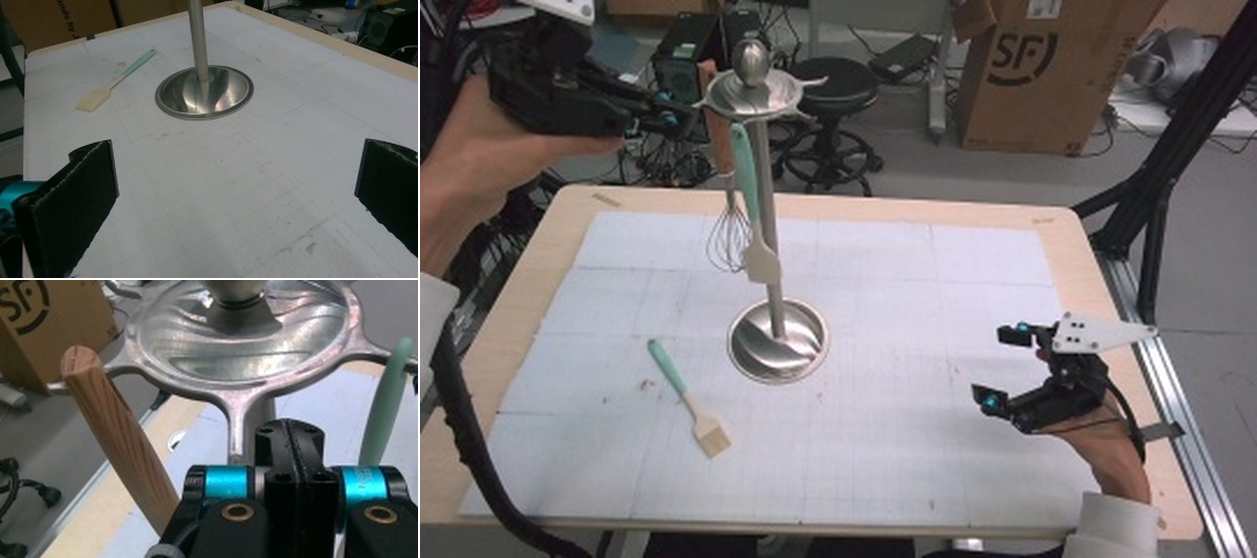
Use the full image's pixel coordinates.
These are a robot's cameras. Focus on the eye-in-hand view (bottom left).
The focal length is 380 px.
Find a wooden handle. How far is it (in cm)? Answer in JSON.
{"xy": [118, 441], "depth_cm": 13.8}
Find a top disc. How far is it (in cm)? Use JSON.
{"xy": [245, 336], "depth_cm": 12.4}
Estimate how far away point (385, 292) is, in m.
1.957
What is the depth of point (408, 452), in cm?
56.3
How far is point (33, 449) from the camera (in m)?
1.493
